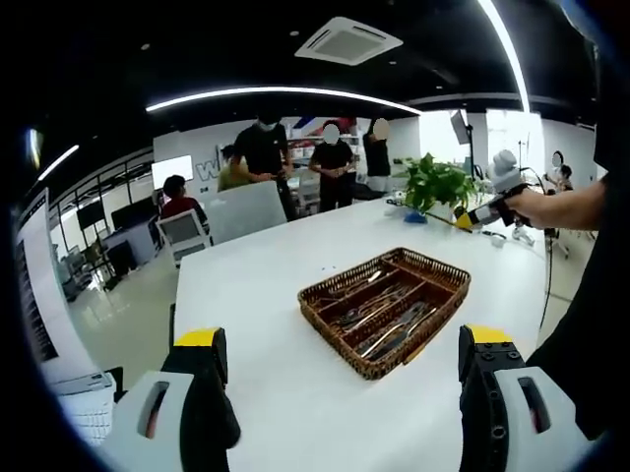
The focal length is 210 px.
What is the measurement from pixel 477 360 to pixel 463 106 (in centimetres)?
596.6

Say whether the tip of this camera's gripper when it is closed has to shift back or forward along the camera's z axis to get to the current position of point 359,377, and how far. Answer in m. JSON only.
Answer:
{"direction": "forward", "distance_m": 0.171}

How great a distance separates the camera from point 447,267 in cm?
48.9

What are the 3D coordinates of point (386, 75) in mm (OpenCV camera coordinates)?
(973, -3223, 2962)

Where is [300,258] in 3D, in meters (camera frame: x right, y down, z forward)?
(-0.125, 0.056, 0.737)

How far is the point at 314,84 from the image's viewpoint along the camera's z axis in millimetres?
3206

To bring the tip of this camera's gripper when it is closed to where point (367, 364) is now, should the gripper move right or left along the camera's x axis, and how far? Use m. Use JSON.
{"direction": "right", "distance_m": 0.050}

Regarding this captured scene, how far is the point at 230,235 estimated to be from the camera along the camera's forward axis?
1024mm

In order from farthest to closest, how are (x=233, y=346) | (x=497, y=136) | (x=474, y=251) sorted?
(x=497, y=136), (x=474, y=251), (x=233, y=346)

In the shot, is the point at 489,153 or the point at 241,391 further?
the point at 489,153

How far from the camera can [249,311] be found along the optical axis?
1.559 feet

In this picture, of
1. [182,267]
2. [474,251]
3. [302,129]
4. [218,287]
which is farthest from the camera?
[302,129]

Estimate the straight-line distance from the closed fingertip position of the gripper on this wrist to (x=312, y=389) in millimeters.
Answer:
246

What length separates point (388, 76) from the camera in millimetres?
3004

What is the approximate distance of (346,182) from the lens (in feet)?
7.131

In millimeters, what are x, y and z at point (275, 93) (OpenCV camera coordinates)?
(-1356, -3320, 3637)

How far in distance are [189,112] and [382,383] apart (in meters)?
5.286

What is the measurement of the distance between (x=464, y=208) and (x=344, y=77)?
12.266ft

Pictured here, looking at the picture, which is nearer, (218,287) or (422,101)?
(218,287)

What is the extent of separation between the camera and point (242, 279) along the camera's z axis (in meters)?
0.625

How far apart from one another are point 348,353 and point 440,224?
819 millimetres

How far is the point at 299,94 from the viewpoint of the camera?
3.963 meters

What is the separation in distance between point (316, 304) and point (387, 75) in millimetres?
4321

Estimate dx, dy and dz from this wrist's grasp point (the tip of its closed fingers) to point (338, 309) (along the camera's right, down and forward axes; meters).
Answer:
(0.008, 0.092, 0.303)

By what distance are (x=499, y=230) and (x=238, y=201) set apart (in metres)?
1.367

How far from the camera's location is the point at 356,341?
1.172 ft

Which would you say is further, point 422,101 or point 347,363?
point 422,101
